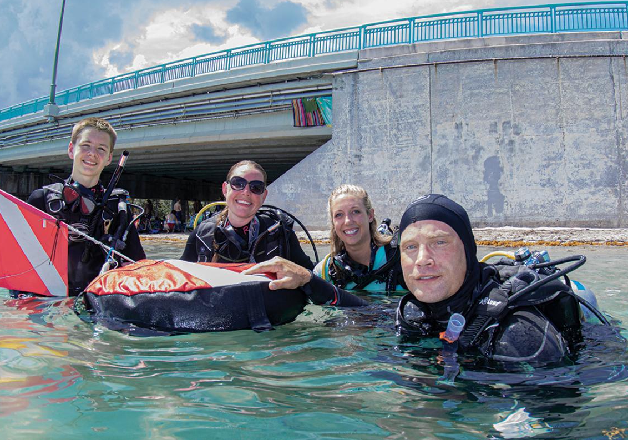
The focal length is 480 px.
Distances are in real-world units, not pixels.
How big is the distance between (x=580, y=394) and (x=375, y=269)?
8.07 ft

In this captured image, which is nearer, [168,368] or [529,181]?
[168,368]

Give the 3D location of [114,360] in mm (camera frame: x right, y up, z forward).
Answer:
(-1122, -792, 2669)

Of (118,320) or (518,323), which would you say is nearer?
(518,323)

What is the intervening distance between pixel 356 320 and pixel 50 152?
27.2 meters

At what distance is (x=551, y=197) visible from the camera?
15.2 m

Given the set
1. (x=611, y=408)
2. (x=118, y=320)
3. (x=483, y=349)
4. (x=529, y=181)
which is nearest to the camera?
(x=611, y=408)

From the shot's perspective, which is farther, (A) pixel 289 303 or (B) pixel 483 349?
(A) pixel 289 303

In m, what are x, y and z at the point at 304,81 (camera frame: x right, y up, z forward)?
(-0.37, 5.13, 17.77)

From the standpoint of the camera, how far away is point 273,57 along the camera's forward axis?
18273 mm

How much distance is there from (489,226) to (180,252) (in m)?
9.74

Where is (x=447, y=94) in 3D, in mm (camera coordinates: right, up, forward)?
(4385, 4151, 15956)

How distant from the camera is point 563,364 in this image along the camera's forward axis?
7.79 ft

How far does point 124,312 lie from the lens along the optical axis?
3250 millimetres

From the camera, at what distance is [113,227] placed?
4.36 m

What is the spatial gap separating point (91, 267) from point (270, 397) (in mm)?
2918

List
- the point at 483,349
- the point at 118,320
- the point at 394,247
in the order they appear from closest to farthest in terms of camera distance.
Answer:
the point at 483,349, the point at 118,320, the point at 394,247

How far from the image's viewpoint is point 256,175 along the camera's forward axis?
156 inches

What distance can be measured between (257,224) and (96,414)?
94.6 inches

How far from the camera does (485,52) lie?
15.5 meters

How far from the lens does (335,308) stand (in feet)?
14.0

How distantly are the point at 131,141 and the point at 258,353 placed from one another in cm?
2139

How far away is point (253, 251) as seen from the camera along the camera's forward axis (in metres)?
4.08
